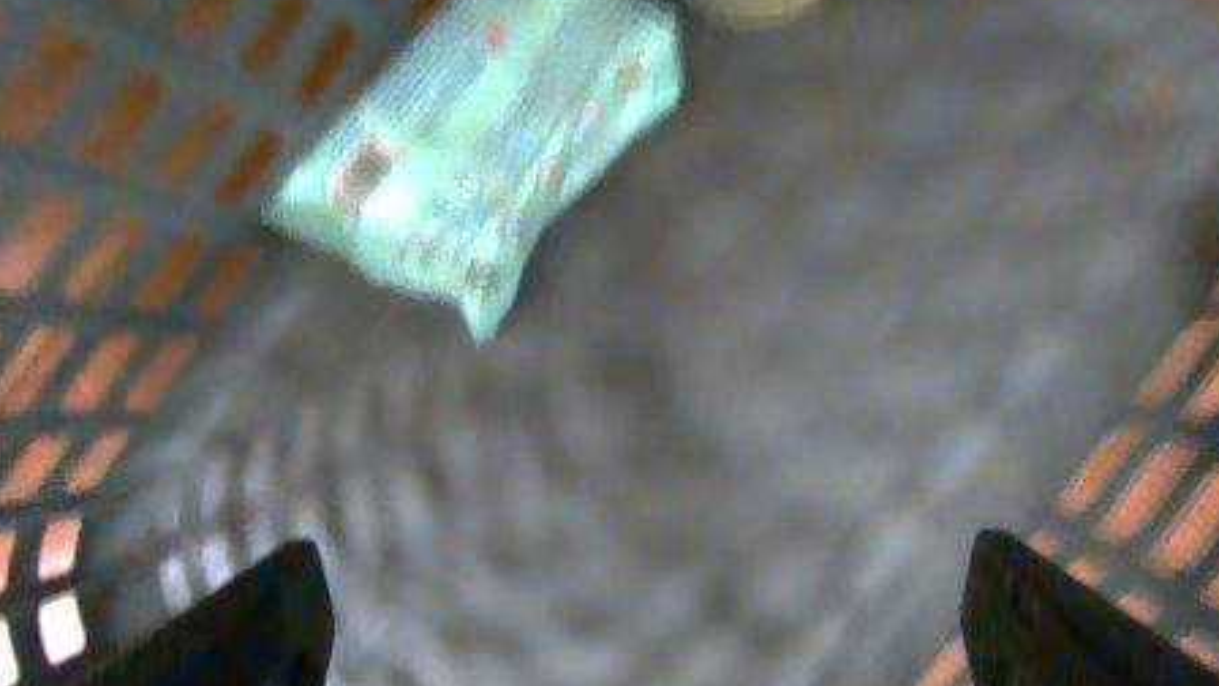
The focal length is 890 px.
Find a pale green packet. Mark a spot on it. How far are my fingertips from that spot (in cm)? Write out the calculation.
Where the fingertips would meet: at (644, 586), depth ≈ 9.5 cm
Pale green packet: at (526, 85), depth ≈ 25.3 cm
Forward = object depth - fingertip depth = 25.3 - 9.5 = 15.8 cm
Right of the fingertips ≈ -3.5 cm
Down from the fingertips ≈ -8.8 cm
Distance = sqrt(forward^2 + right^2 + down^2) = sqrt(15.8^2 + (-3.5)^2 + (-8.8)^2) = 18.4 cm
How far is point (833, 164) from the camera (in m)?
0.271
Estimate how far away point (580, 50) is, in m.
0.252
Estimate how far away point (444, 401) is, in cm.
28.2
